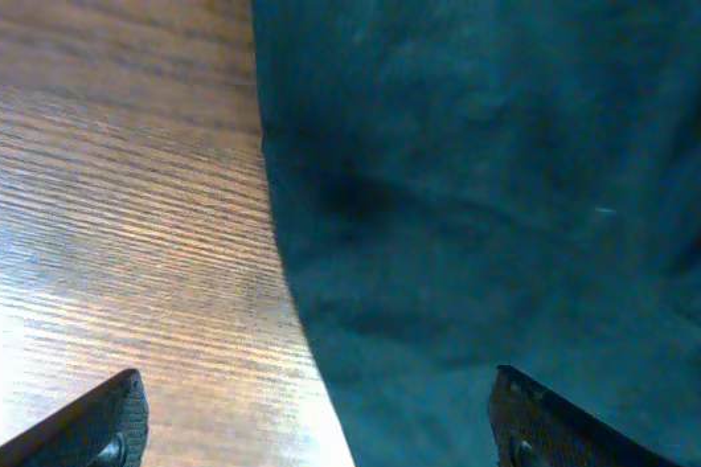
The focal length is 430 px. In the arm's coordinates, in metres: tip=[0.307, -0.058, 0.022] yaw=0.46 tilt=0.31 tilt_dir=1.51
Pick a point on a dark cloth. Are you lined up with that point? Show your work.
Dark cloth: pixel (503, 136)
Spot straight below the gripper: (300, 331)
Gap right in the image ≈ 0.059 m
Gap up in the image ≈ 0.057 m
Image right, in the arm's axes = (cos(yaw), sin(yaw)) = (cos(0.46), sin(0.46)) = (0.896, 0.444)
Image up, in the arm's axes = (-sin(yaw), cos(yaw)) = (-0.444, 0.896)
Move = gap right * image right + gap up * image up = 0.059 * (0.896, 0.444) + 0.057 * (-0.444, 0.896) = (0.028, 0.077) m
Target = tip + move = (0.307, -0.058) + (0.028, 0.077) = (0.335, 0.019) m
Distance to move = sqrt(0.028^2 + 0.077^2) = 0.082 m
Lined up (within 0.02 m)? 0.082 >= 0.02, so no
